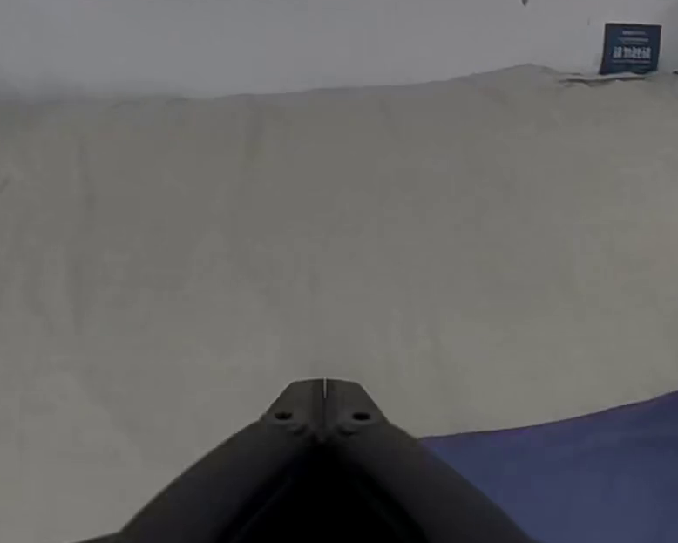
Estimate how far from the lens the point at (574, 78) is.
94.1 centimeters
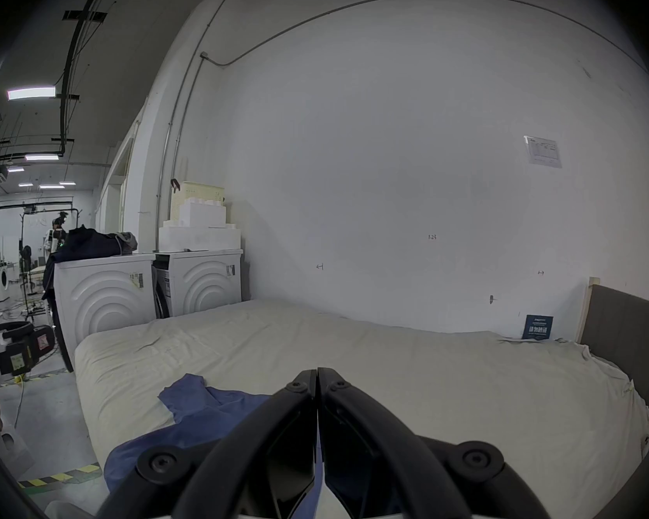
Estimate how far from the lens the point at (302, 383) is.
8.6 centimeters
